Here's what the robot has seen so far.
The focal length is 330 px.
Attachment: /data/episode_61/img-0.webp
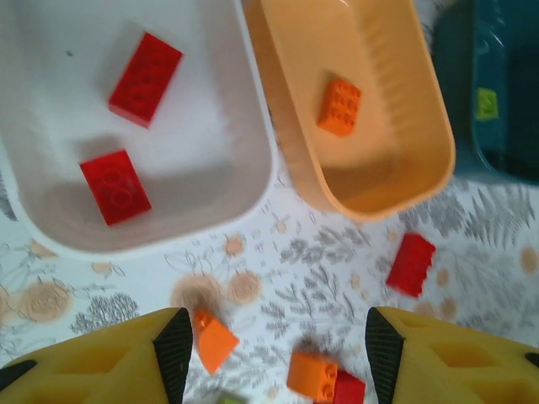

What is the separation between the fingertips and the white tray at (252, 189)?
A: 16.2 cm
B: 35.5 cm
A: 16.2 cm
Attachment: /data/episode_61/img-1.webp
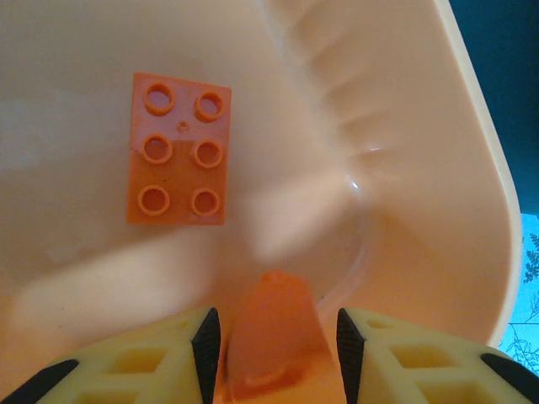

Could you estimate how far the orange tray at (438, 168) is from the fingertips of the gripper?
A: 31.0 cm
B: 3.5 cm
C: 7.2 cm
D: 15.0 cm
C: 7.2 cm
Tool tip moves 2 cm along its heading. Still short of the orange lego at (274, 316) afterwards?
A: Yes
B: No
B: No
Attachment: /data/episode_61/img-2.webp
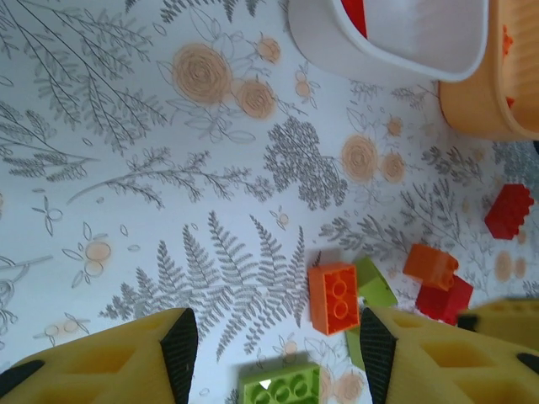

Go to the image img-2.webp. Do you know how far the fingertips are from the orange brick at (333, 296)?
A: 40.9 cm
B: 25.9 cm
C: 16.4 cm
C: 16.4 cm
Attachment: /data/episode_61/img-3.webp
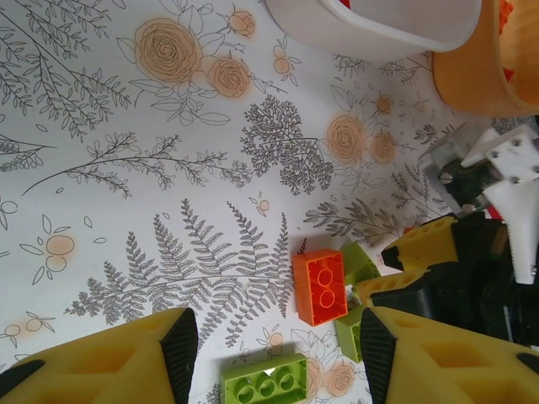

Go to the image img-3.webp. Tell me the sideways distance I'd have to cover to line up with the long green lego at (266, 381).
0.6 cm to the left
